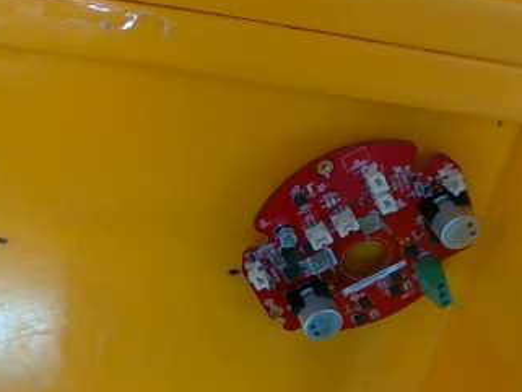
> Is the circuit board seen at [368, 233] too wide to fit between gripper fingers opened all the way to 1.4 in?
Yes
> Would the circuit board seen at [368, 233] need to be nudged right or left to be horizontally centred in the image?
left
